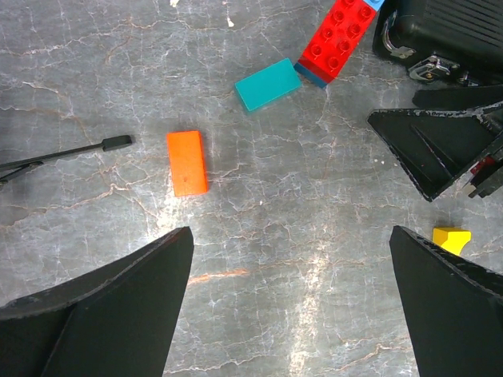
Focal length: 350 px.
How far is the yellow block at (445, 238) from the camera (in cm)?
31.9
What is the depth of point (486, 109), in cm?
19.8
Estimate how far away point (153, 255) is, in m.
0.109
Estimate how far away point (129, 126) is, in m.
0.287
